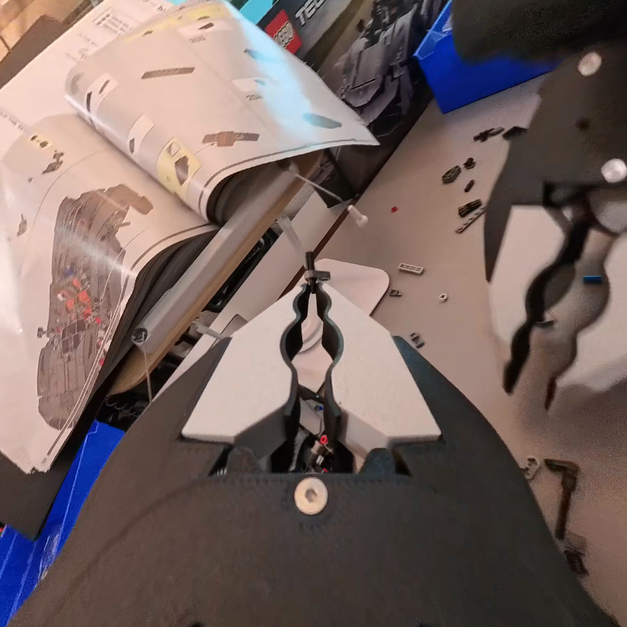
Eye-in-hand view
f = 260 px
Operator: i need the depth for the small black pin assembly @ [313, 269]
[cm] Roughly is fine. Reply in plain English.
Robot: The camera is separated from the small black pin assembly @ [313, 269] by 14 centimeters.
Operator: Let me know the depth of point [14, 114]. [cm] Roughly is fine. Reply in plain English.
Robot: Point [14, 114] is at a depth of 26 centimeters.
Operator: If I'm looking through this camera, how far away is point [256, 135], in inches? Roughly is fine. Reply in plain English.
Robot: Along the camera's viewing axis, point [256, 135] is 8 inches out.
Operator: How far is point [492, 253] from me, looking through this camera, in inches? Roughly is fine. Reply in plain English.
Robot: The z-distance from the camera to point [492, 253] is 6 inches.
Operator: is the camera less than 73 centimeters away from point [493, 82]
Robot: yes
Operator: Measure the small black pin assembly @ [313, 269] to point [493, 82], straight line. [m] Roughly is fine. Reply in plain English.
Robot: Point [493, 82] lies at a distance from the small black pin assembly @ [313, 269] of about 0.48 meters.
